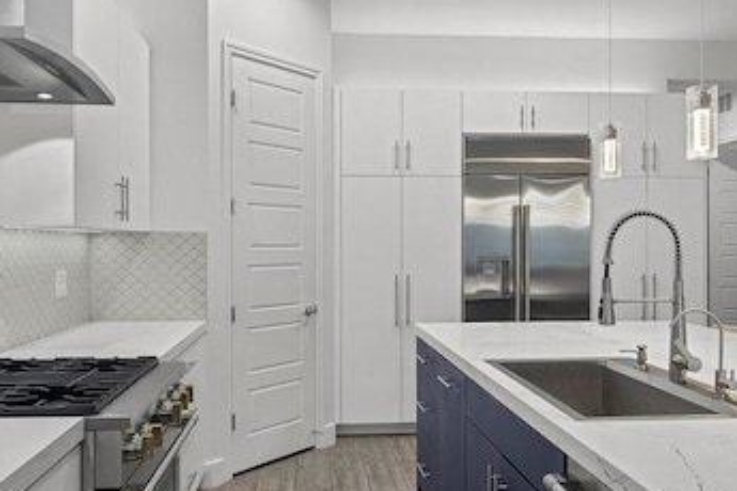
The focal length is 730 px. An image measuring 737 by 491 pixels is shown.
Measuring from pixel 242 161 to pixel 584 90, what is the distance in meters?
3.02

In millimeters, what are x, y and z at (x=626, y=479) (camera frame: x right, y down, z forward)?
(428, 388, 1234)

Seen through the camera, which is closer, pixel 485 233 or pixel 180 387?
pixel 180 387

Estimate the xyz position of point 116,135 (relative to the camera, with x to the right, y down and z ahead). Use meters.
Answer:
(-1.08, -0.47, 3.09)

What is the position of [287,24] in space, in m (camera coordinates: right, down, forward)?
(-0.48, -1.31, 4.29)

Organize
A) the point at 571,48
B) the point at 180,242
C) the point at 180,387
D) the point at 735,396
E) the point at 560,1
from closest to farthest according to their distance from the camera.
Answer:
the point at 735,396, the point at 180,387, the point at 180,242, the point at 560,1, the point at 571,48

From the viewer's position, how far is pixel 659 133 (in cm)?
524

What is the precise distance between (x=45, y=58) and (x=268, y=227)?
226cm

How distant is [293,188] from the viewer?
169 inches

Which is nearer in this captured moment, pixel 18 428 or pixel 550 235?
pixel 18 428

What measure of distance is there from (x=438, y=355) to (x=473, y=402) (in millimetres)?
624

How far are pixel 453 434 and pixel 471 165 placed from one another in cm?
268

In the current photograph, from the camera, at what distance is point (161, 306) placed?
372 centimetres

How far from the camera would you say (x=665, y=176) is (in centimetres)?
524

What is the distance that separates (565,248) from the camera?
508cm

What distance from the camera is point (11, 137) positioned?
2480 millimetres

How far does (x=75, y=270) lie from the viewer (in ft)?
11.4

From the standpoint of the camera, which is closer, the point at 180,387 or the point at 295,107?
the point at 180,387

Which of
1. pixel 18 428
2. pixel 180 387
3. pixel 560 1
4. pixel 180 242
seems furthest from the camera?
pixel 560 1

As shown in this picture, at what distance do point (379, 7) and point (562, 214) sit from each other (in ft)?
6.21

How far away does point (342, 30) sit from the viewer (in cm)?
551

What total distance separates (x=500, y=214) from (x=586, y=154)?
0.75 metres

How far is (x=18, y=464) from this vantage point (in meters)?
1.27
